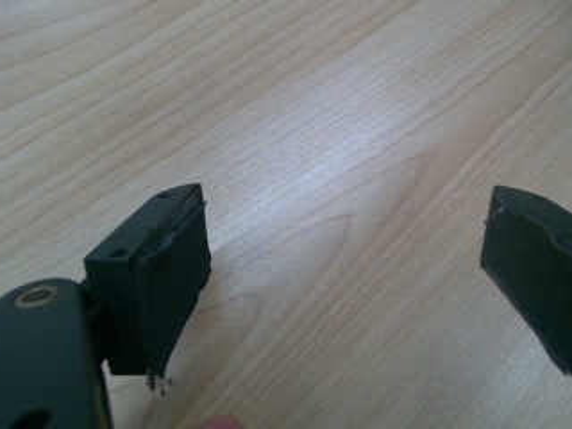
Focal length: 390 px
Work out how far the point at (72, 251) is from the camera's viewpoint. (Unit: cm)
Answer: 11.9
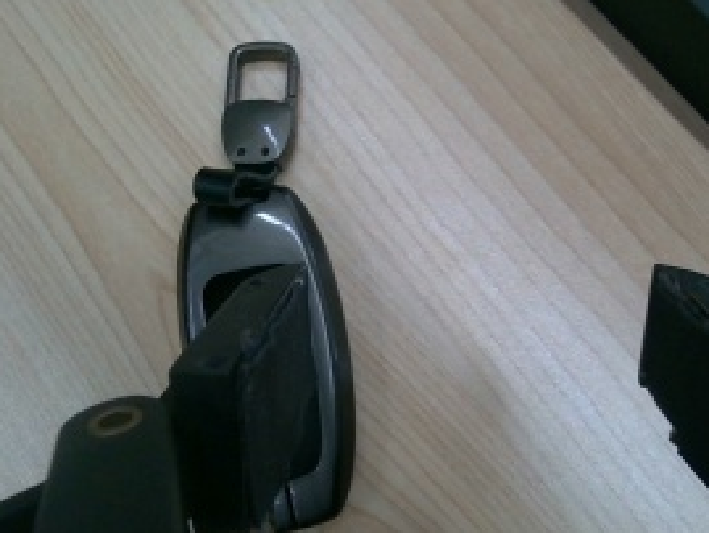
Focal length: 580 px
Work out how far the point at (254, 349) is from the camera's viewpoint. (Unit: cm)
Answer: 7.4
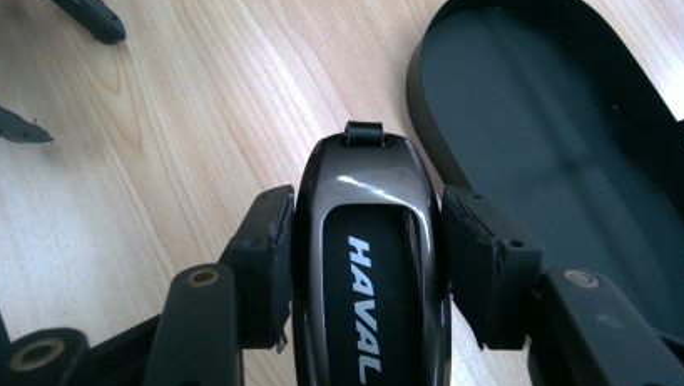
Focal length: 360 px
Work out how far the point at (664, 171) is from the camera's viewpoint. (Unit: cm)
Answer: 26.2
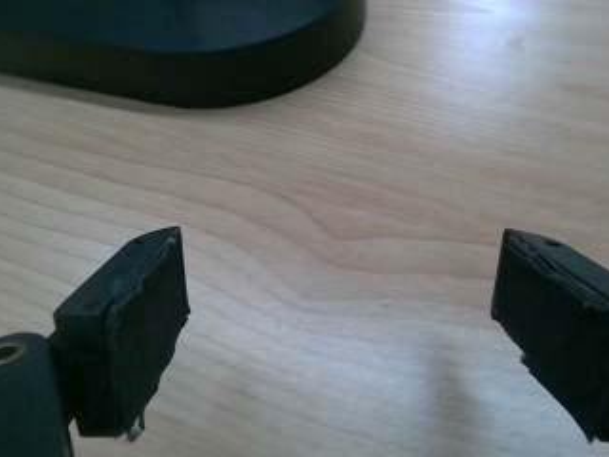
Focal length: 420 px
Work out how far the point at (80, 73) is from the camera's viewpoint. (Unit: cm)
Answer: 19.8
